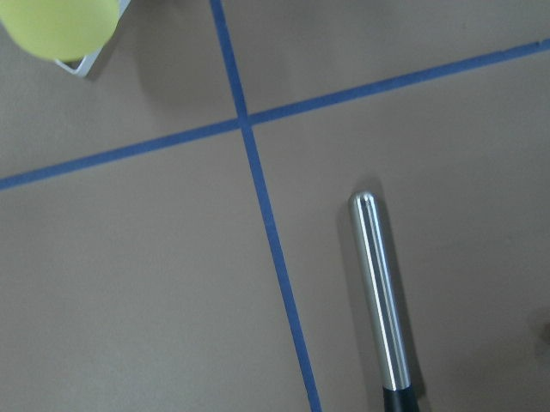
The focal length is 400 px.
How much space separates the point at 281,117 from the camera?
35.4 cm

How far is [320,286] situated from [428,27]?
0.25 metres

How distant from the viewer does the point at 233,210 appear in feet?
1.18

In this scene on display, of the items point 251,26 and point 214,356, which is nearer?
point 251,26

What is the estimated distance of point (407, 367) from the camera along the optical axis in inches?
13.91

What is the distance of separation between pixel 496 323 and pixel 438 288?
0.06 metres

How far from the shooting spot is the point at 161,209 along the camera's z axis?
0.36 meters

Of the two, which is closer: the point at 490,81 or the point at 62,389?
the point at 490,81

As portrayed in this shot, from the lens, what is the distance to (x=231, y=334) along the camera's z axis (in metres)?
0.37

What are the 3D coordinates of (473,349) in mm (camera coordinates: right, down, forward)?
(183, 130, 367)

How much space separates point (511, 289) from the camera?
363mm

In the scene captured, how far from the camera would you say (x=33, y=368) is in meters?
0.37

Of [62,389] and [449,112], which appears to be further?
[62,389]

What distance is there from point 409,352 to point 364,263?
0.10 metres

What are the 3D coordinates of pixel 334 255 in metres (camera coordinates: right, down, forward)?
(0.054, 0.043, 0.362)

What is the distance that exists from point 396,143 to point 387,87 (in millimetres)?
49

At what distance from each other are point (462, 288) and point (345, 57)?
0.23 m

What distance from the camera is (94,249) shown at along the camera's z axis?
0.36 m

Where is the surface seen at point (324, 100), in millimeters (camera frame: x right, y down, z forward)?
(43, -95, 352)

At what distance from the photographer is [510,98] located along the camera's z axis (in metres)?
0.35

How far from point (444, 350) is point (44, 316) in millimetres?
371
